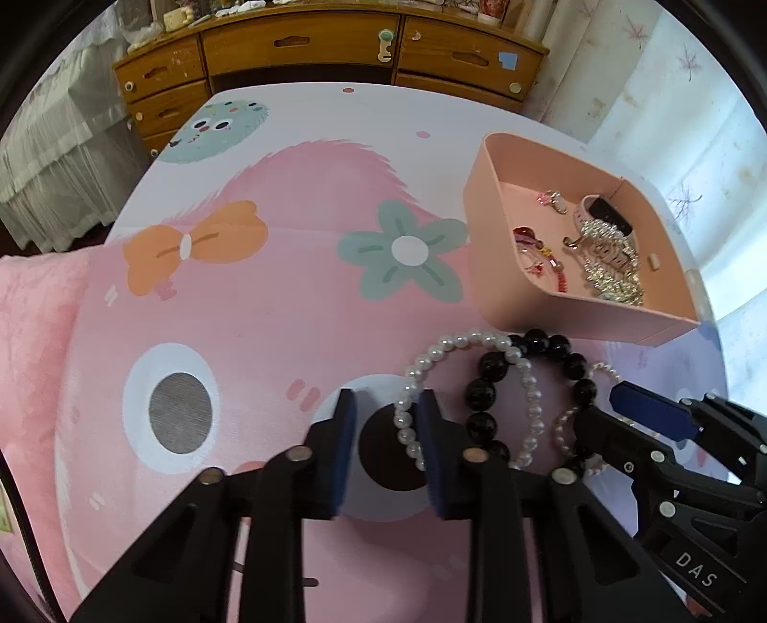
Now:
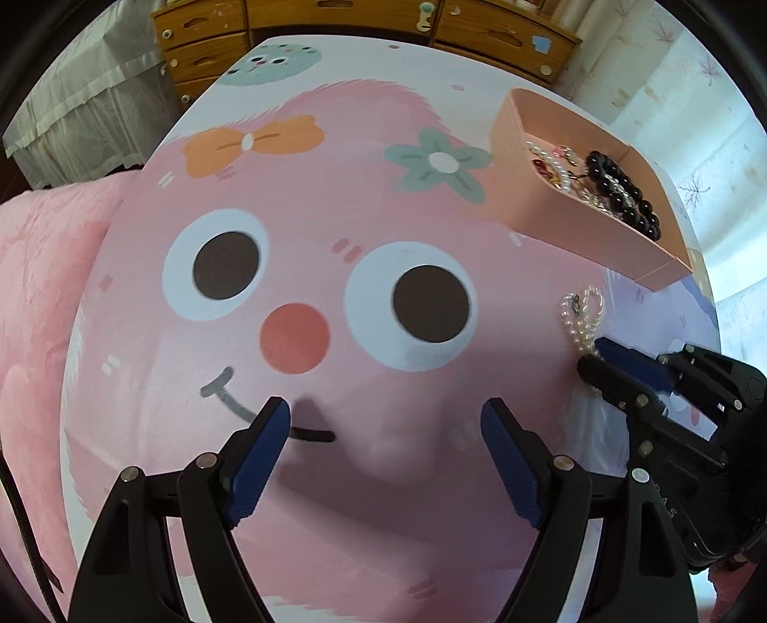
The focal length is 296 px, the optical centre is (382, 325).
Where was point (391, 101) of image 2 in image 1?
[345, 168]
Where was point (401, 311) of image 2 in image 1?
[370, 461]
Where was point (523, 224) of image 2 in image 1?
[508, 323]
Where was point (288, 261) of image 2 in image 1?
[241, 412]
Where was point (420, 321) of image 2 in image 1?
[392, 469]
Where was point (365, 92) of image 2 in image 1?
[314, 160]
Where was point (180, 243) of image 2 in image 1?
[132, 382]
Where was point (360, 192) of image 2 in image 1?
[311, 313]
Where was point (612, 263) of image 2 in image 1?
[611, 337]
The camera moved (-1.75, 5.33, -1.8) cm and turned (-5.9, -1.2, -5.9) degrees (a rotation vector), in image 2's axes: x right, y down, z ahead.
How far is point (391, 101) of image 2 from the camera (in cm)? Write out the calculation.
Match in image 1: (345, 168)
Lens distortion: too large to triangulate
Estimated depth ≈ 19.0 cm
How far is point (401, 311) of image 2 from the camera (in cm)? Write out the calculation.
Match in image 1: (370, 461)
Lens distortion: too large to triangulate
Estimated depth ≈ 14.4 cm
